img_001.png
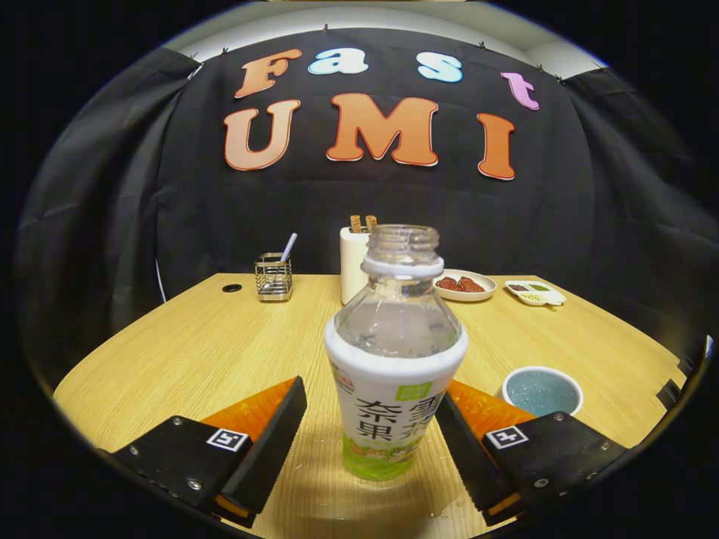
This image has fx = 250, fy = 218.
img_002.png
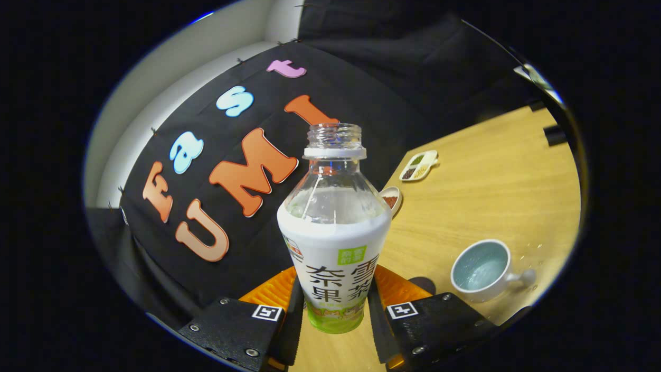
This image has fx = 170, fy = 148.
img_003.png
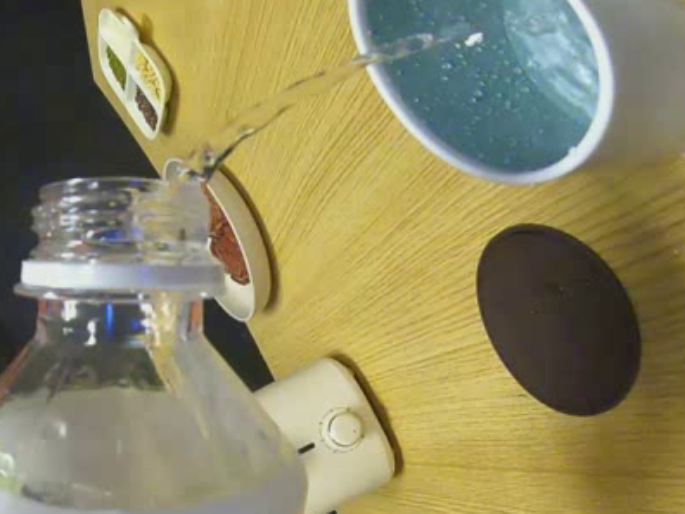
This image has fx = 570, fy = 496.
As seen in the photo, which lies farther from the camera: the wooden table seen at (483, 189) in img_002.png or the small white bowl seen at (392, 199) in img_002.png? The small white bowl.
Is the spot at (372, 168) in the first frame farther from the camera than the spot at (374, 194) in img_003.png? Yes.
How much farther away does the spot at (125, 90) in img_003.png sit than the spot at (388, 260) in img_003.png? 29.7 cm.
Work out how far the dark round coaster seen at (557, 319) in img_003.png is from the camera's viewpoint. 24.8 cm.
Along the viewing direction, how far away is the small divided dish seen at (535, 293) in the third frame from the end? 50.9 cm.
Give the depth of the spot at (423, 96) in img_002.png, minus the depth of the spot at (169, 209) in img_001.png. 15.9 cm.
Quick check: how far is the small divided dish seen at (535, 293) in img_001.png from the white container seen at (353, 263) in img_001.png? 47.2 cm.
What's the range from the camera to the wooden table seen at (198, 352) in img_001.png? 26.6 cm.
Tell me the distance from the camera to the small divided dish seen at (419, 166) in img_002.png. 61.1 cm.
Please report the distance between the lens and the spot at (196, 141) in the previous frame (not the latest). 65.1 cm.
